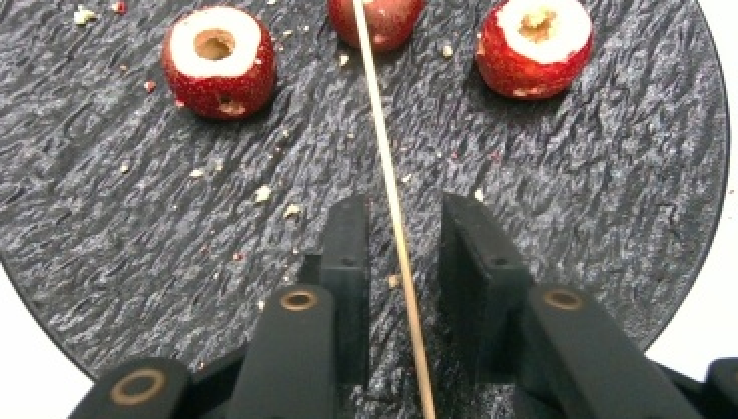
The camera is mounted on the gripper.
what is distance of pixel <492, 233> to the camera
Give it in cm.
About 8 centimeters.
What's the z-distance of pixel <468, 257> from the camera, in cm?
About 8 centimeters.
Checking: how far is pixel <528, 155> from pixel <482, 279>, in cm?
About 7 centimeters.
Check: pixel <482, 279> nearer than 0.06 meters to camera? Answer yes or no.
No.
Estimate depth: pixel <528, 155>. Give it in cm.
About 13 centimeters.
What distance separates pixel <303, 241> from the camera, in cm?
About 12 centimeters.
